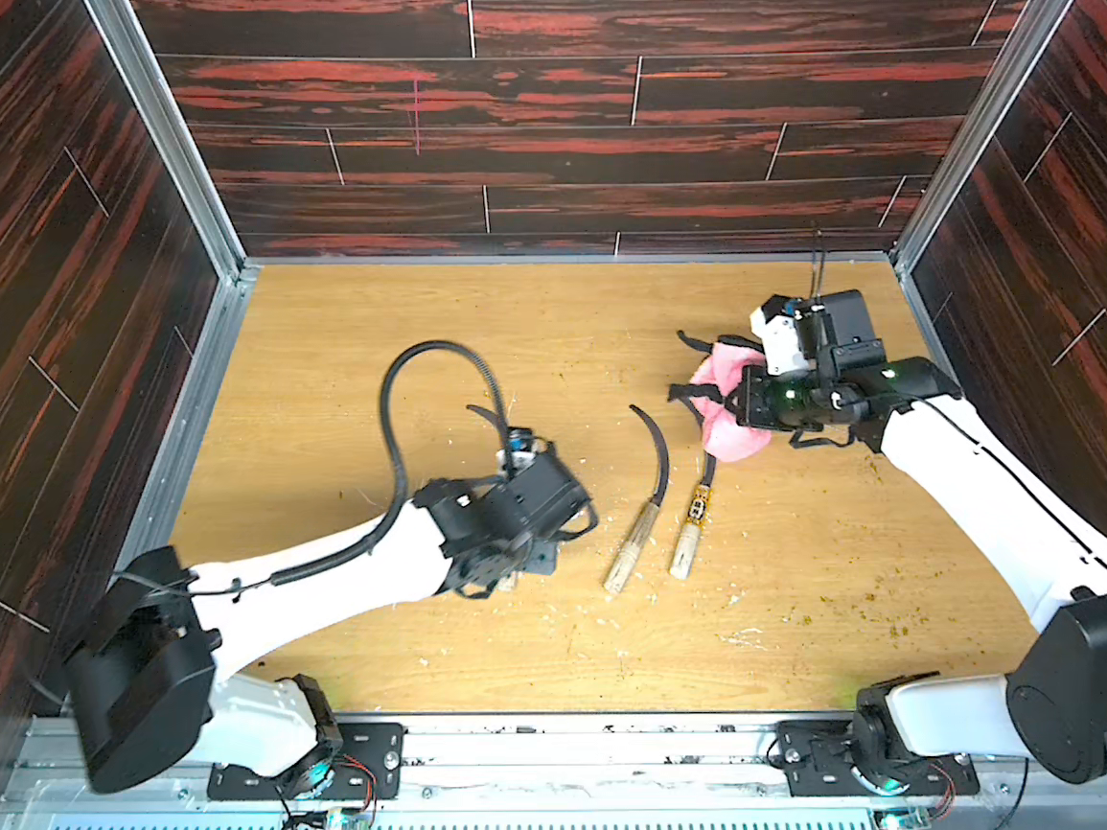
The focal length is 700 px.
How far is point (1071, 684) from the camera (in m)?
0.42
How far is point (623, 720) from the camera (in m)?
0.79
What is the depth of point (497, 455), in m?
0.74
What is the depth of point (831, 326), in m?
0.65
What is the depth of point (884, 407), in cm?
56.8
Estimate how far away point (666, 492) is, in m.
0.95
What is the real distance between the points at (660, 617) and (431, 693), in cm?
28.4
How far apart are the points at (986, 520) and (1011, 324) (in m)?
0.61
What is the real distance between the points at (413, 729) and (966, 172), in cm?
110.2
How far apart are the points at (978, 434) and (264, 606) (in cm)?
52.5
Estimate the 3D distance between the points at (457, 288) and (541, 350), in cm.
19.1
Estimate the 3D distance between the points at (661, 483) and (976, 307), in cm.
56.6
